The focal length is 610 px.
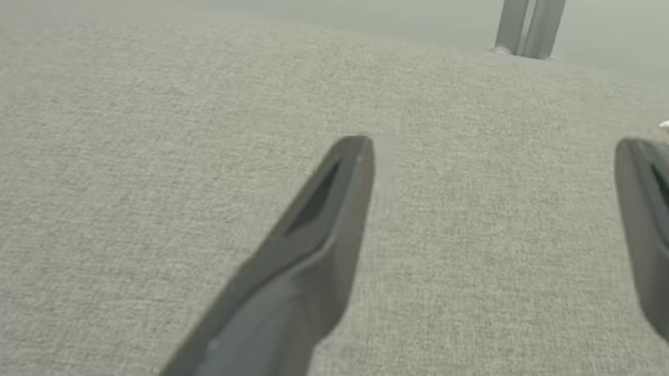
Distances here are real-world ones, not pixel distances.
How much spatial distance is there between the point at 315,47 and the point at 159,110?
0.427ft

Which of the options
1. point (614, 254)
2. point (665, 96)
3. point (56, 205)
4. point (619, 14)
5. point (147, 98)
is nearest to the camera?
point (614, 254)

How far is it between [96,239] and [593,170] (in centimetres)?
25.2

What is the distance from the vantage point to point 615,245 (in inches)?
11.03

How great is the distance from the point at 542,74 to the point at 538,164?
0.441 ft

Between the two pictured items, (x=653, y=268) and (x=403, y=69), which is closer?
(x=653, y=268)

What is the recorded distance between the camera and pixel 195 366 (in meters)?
0.07

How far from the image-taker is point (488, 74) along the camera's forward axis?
1.413ft

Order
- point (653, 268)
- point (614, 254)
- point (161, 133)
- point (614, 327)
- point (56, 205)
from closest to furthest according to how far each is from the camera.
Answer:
point (653, 268), point (614, 327), point (614, 254), point (56, 205), point (161, 133)

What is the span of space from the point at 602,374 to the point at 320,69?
0.873ft

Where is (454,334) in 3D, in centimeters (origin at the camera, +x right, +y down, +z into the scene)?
(4.8, 5.9, 24.4)

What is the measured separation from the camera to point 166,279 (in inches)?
10.47

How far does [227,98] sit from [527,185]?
0.18 meters

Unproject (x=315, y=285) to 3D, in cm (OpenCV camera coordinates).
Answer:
(-0.2, 1.3, 8.4)

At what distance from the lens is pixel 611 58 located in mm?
759

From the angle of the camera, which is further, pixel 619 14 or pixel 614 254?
pixel 619 14

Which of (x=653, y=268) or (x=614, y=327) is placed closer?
(x=653, y=268)

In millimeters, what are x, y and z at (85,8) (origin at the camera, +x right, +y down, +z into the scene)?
(-180, -135, 480)

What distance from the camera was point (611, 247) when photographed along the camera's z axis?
28.0 cm

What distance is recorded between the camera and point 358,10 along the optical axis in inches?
31.09

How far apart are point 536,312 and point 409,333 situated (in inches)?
2.19

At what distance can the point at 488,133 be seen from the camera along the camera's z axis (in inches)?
13.93

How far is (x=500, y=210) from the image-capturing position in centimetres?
30.0
